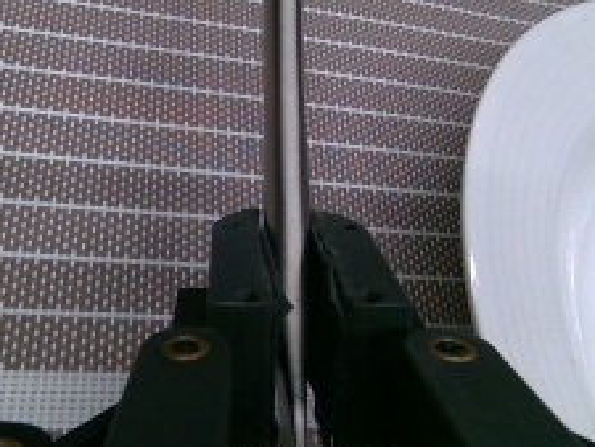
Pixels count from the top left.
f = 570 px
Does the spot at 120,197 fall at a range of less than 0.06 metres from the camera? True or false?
false

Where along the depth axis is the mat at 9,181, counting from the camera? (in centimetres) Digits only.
12.3

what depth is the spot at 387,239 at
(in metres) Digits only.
0.151

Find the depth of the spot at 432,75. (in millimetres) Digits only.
187

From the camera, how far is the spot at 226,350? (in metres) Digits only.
0.070

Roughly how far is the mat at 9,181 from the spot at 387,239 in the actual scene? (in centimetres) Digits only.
9.3

